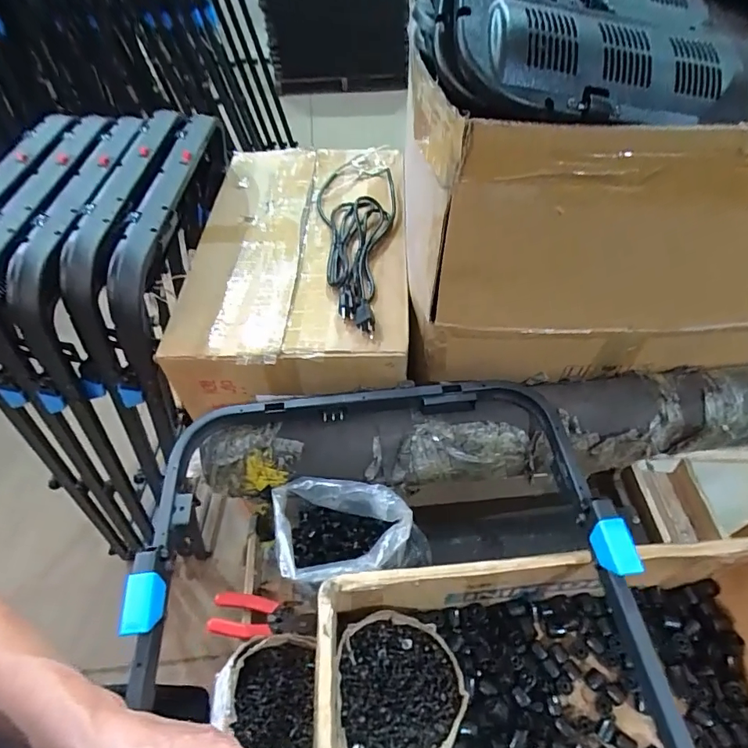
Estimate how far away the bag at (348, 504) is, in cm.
65.4
